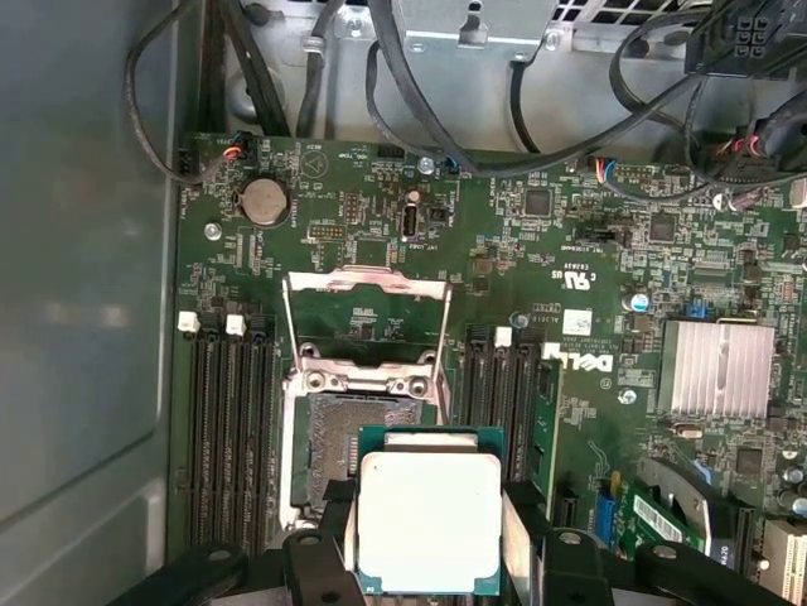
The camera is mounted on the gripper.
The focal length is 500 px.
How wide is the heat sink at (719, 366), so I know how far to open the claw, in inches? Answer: approximately 1.8 in
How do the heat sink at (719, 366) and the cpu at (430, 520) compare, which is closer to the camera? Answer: the cpu
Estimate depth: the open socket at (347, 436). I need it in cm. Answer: approximately 22.9 cm
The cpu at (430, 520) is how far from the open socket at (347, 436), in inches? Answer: approximately 3.6 in
